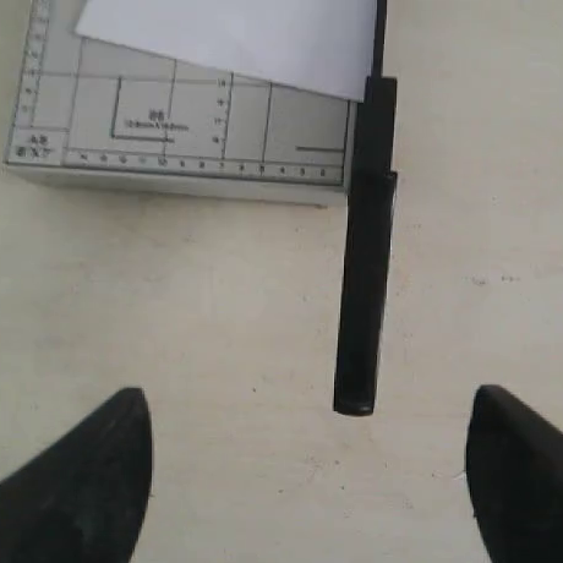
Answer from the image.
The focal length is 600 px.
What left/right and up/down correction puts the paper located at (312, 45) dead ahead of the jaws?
Right 0.3 cm, up 7.0 cm

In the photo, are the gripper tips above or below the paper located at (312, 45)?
Below

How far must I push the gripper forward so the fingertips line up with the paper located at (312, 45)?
22.1 cm

